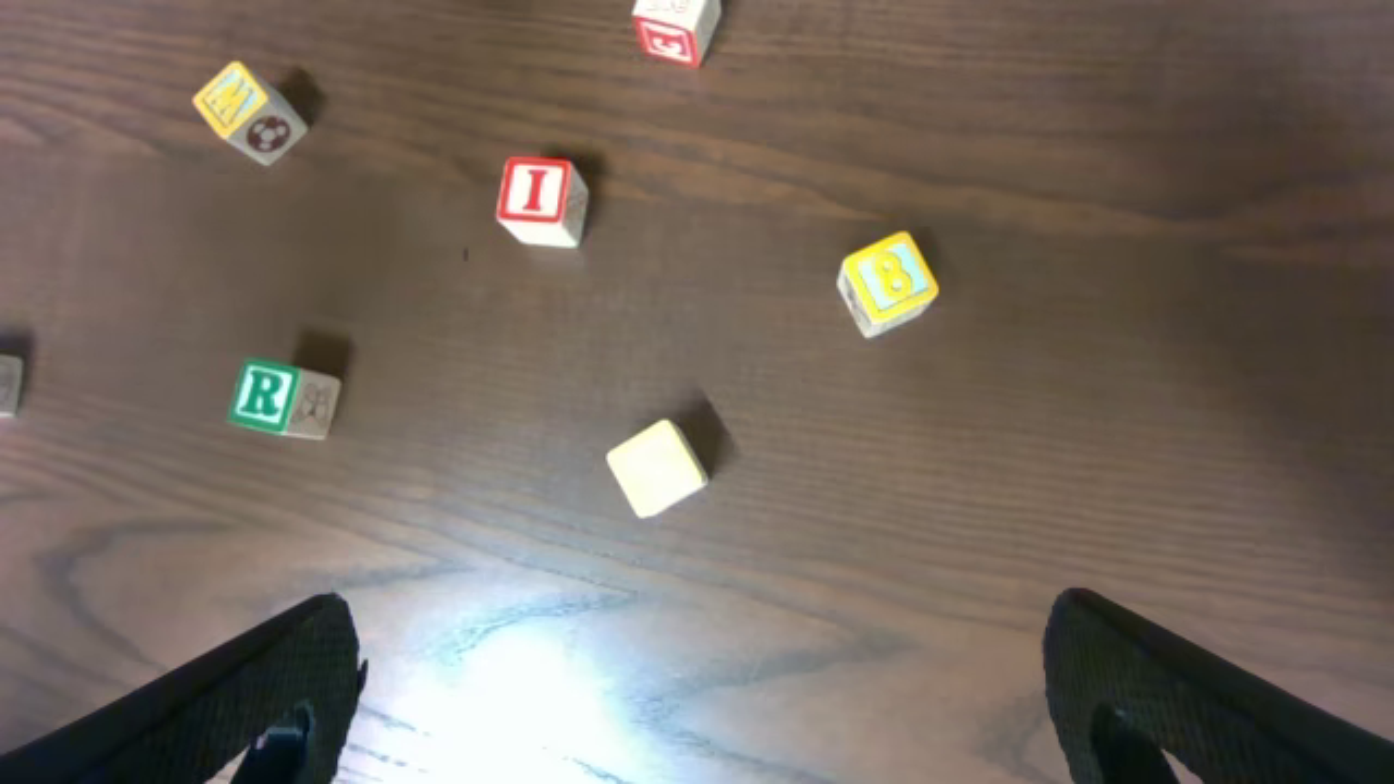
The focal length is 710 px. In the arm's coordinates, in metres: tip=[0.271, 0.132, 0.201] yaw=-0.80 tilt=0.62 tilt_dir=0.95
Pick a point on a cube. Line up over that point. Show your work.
Cube: pixel (656, 467)
Spot straight below the gripper: (755, 559)
Error right in the picture ≈ -0.037 m
Error up in the picture ≈ 0.038 m
Picture right, in the arm's axes = (cos(yaw), sin(yaw)) = (cos(-0.80), sin(-0.80)) = (0.697, -0.717)
Picture up, in the arm's axes = (-sin(yaw), cos(yaw)) = (0.717, 0.697)
Move = error right * picture right + error up * picture up = -0.037 * (0.697, -0.717) + 0.038 * (0.717, 0.697) = (0.001, 0.053) m
Goal = tip + move = (0.271, 0.132) + (0.001, 0.053) = (0.272, 0.185) m
Distance to move = sqrt(0.001^2 + 0.053^2) = 0.053 m
Lined up before the move (within 0.02 m)? 0.053 >= 0.02, so no
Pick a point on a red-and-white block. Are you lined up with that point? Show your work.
Red-and-white block: pixel (545, 197)
Spot straight below the gripper: (755, 559)
Error right in the picture ≈ -0.087 m
Error up in the picture ≈ 0.153 m
Picture right, in the arm's axes = (cos(yaw), sin(yaw)) = (cos(-0.80), sin(-0.80)) = (0.697, -0.717)
Picture up, in the arm's axes = (-sin(yaw), cos(yaw)) = (0.717, 0.697)
Move = error right * picture right + error up * picture up = -0.087 * (0.697, -0.717) + 0.153 * (0.717, 0.697) = (0.049, 0.169) m
Goal = tip + move = (0.271, 0.132) + (0.049, 0.169) = (0.320, 0.301) m
Distance to move = sqrt(0.049^2 + 0.169^2) = 0.176 m
Lined up (within 0.02 m)? 0.176 >= 0.02, so no
